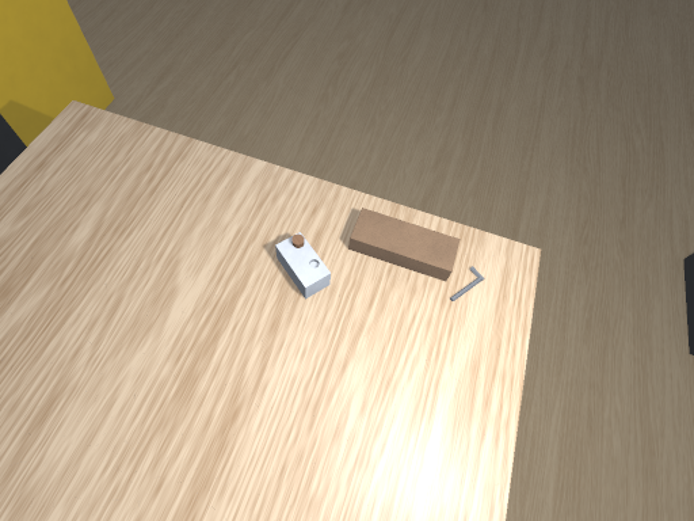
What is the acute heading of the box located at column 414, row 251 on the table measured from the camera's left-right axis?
approximately 19 deg
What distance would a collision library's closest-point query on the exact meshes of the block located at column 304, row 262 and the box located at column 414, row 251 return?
approximately 7 cm
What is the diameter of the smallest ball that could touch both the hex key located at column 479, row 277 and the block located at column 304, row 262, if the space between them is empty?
approximately 23 cm
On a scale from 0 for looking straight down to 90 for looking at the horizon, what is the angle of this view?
approximately 29 deg
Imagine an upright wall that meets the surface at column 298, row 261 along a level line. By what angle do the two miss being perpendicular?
approximately 1 deg
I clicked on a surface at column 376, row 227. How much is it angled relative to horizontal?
approximately 0 deg
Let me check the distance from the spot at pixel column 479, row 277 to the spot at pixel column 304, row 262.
approximately 35 cm
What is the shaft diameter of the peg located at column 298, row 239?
approximately 2 cm
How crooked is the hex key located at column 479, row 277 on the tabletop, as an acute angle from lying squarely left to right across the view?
approximately 37 deg
